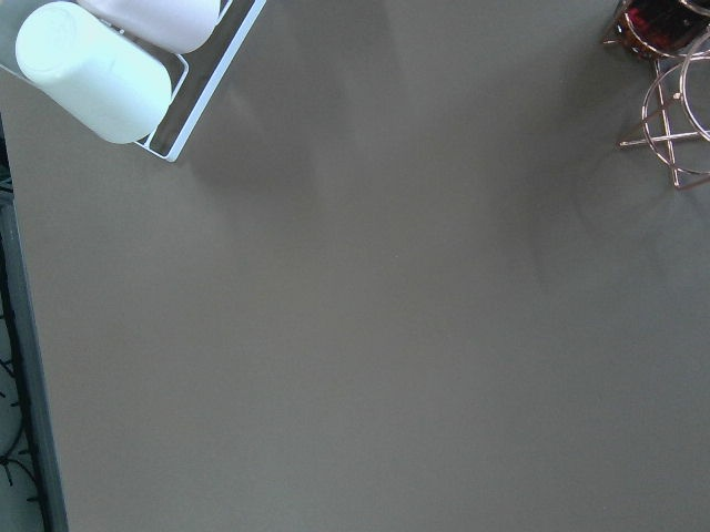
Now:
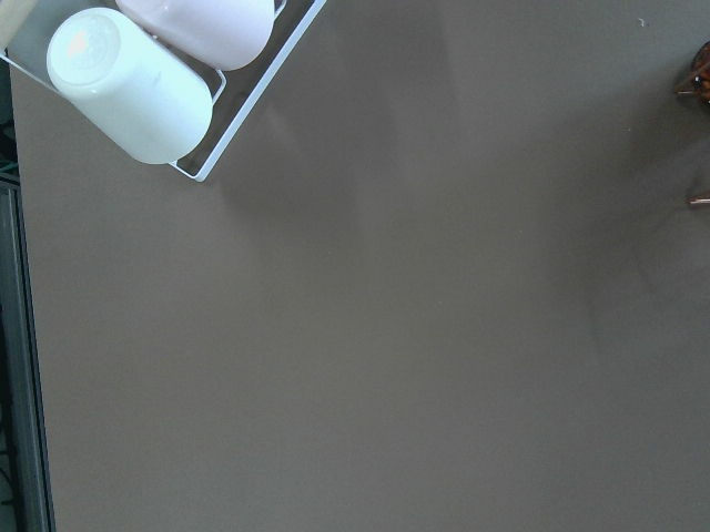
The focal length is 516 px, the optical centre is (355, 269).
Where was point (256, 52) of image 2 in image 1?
[208, 33]
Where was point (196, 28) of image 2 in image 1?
[146, 14]
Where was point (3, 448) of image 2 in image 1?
[25, 447]
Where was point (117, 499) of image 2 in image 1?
[115, 456]
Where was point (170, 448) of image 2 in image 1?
[160, 406]
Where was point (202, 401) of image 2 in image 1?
[186, 362]
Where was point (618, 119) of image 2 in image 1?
[550, 72]
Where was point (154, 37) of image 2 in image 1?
[110, 25]
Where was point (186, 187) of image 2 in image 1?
[160, 168]
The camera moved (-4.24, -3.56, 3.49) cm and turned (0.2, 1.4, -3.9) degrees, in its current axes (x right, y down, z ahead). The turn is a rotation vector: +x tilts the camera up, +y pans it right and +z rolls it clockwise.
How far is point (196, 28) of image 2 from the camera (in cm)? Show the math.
Same point in image 1: (146, 14)
Lens distortion: small
Without the rotation = (146, 14) rotated by (-0.2, -1.4, 3.9) degrees = (150, 0)
Disparity in x = 150 - 196 = -46 px
Pixels from centre = 150 - 355 = -205 px
Depth = (focal length * move right - pixels from centre * move ahead) / disparity = (516 * (-4.24) - (-205) * 3.49) / (-46) = (-2187.84 - (-715.45)) / (-46) = -1472.39 / (-46) = 32.0 cm
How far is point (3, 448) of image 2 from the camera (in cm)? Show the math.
Same point in image 1: (25, 447)
Lens distortion: small
Without the rotation = (25, 447) rotated by (-0.2, -1.4, 3.9) degrees = (-5, 428)
Disparity in y = 428 - 448 = -20 px
Pixels from centre = 428 - 269 = 159 px
Depth = (focal length * move down - pixels from centre * move ahead) / disparity = (516 * (-3.56) - 159 * 3.49) / (-20) = (-1836.96 - 554.91) / (-20) = -2391.87 / (-20) = 119.6 cm
